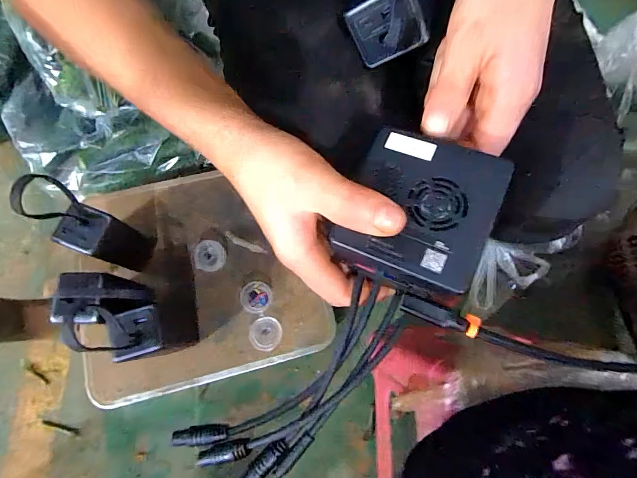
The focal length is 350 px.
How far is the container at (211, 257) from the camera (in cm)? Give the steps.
Edge pixels: (192, 255), (227, 255)
Real size ≈ 4.7 cm
Apparent size = 227 - 192 = 35 px
Distance = focal length × real size / apparent size = 350 × 4.7 / 35 = 47.0 cm
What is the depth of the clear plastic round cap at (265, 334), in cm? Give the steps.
Edge pixels: (265, 316), (265, 351)
Real size ≈ 4.8 cm
Apparent size = 351 - 316 = 35 px
Distance = focal length × real size / apparent size = 350 × 4.8 / 35 = 48.0 cm
